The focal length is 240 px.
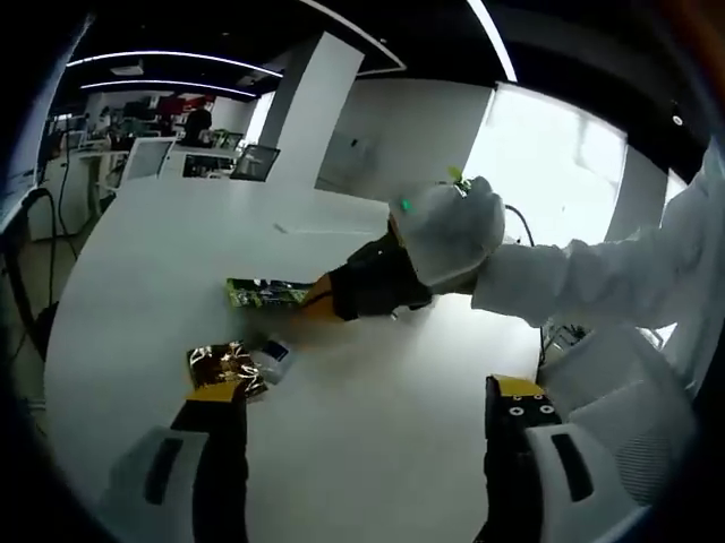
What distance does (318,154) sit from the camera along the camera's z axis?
9.361ft

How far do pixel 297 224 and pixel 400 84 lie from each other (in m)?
3.62

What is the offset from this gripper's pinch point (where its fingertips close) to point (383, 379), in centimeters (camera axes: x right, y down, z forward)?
(2.0, 6.5, 11.2)

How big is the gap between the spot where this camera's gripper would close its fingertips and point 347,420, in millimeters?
96

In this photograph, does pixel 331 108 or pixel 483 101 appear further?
pixel 331 108

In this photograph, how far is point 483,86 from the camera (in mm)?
2078

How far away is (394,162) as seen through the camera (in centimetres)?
301.4

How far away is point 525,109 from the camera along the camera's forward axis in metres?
1.83

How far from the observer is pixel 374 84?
3.11 m

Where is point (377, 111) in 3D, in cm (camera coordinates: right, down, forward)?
(17.2, -247.5, 309.9)

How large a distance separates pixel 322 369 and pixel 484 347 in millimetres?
275

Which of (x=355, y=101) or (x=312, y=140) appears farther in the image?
(x=355, y=101)

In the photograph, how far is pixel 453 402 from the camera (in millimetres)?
229

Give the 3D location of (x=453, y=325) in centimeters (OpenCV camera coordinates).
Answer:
(15.1, 9.4, 39.0)

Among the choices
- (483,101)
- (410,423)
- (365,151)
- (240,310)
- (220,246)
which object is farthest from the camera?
(365,151)

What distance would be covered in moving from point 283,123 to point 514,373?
2.99m

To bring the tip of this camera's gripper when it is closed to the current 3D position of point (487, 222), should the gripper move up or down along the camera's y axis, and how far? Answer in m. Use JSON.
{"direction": "up", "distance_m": 0.079}

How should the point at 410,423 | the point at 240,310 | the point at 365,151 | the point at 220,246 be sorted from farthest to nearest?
1. the point at 365,151
2. the point at 220,246
3. the point at 240,310
4. the point at 410,423

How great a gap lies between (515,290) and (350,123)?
4.11 metres

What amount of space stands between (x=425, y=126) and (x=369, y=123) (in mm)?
973

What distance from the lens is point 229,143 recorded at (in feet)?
9.09

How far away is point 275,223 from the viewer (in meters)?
0.54

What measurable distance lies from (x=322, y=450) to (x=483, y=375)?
243 mm

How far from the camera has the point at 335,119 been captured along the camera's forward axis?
2.70 meters

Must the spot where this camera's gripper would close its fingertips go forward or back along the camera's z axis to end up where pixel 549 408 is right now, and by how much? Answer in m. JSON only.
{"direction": "back", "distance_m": 0.065}

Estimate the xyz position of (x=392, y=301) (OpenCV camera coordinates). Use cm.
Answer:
(2.1, 2.5, 19.4)
